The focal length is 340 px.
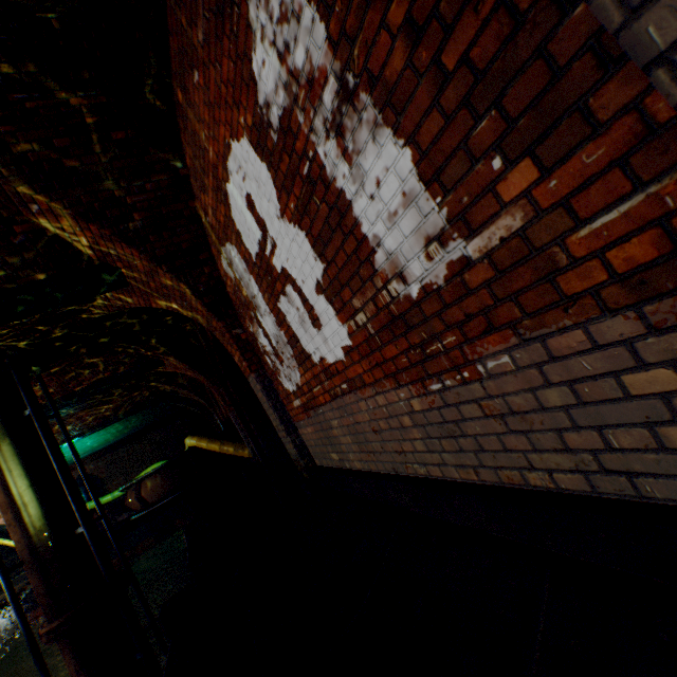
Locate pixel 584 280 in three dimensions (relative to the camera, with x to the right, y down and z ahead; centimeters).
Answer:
(76, -18, 105)

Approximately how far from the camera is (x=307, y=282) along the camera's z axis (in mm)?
2615

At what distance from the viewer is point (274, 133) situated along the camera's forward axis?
6.98 ft

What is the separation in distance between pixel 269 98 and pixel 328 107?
0.61 m

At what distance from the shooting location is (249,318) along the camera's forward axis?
14.6ft

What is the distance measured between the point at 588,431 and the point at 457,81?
1.30 metres

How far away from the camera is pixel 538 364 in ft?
4.23

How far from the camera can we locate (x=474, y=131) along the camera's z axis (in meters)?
1.13

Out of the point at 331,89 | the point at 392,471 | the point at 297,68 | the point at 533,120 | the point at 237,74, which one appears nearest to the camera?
the point at 533,120

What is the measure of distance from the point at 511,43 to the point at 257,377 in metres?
4.34

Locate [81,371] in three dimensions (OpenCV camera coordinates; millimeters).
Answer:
(-5814, 755, 7672)

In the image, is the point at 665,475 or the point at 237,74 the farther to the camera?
the point at 237,74

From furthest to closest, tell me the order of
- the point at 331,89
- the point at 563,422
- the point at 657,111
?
the point at 331,89 → the point at 563,422 → the point at 657,111

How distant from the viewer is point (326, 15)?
1.43 m

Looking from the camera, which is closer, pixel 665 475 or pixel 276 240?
pixel 665 475

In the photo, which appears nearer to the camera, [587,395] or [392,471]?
[587,395]

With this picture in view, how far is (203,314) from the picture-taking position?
4891mm

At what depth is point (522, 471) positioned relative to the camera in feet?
5.22

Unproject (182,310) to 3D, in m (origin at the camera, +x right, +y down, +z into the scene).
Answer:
(-2.43, -0.44, 5.28)

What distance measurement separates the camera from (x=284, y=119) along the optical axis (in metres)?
1.98

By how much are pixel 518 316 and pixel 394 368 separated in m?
0.94

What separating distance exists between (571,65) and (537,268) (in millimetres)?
545

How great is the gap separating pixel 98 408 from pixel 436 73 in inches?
537
